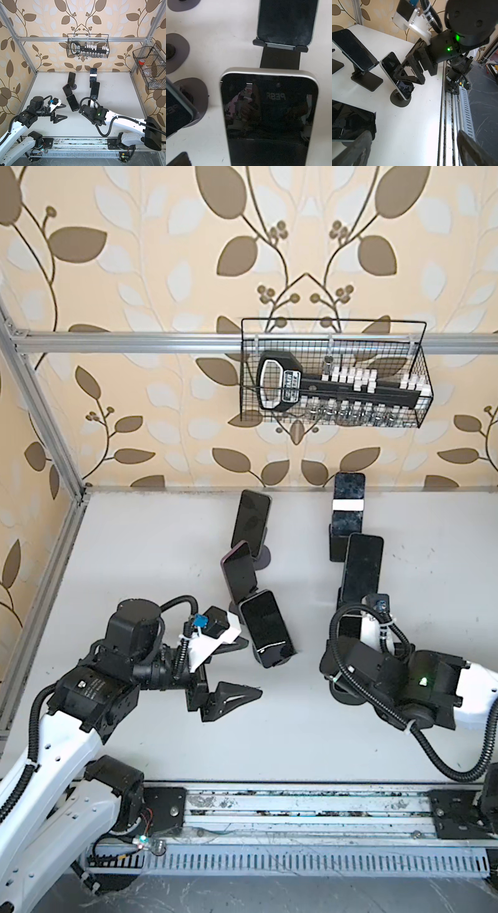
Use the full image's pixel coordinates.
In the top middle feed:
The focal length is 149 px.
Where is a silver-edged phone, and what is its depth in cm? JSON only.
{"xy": [269, 130], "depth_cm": 12.0}
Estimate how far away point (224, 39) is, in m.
0.304
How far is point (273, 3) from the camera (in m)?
0.184
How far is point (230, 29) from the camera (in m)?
0.312
